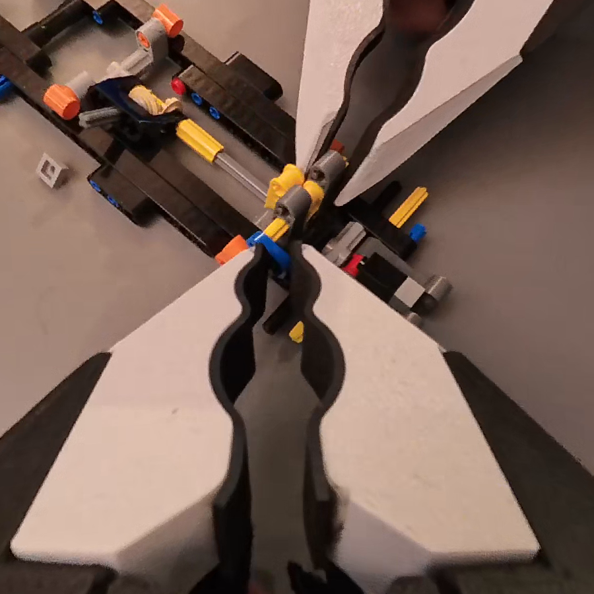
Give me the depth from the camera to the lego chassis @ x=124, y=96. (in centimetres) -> 17.3
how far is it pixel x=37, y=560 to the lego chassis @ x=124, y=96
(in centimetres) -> 15.0
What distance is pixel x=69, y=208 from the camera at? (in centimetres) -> 16.9
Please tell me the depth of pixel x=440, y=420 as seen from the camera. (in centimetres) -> 8.2
